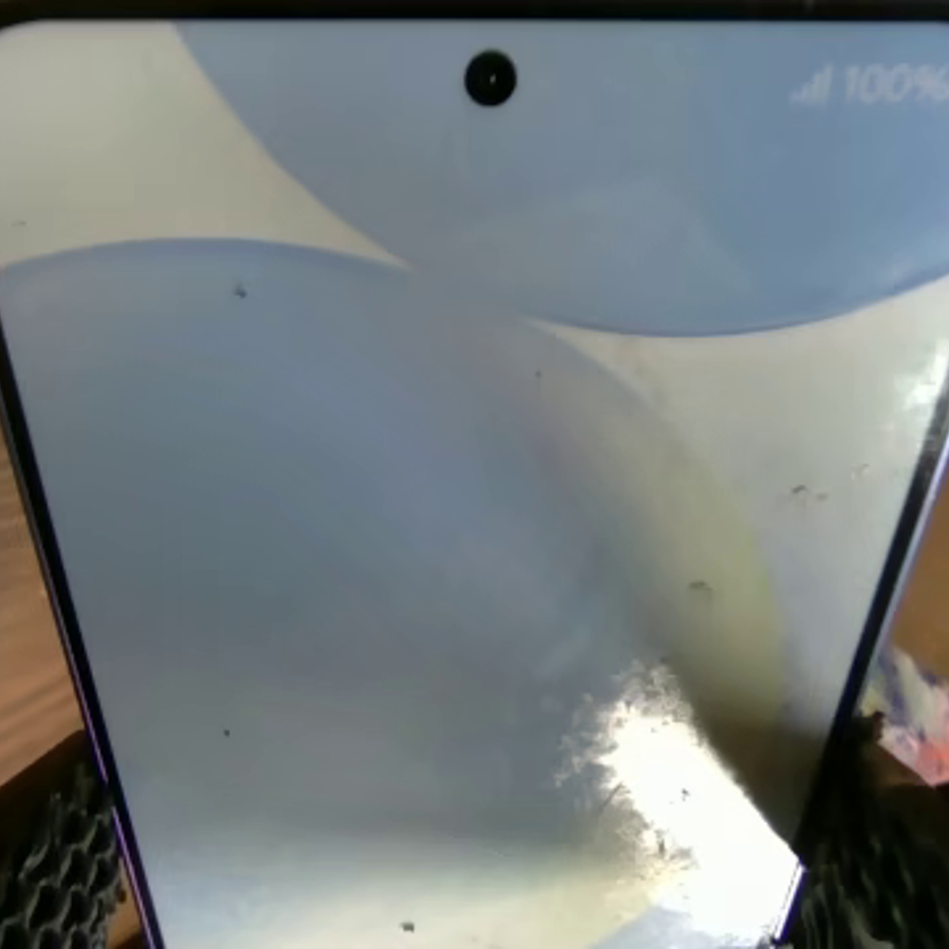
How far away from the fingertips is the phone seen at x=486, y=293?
58 mm.
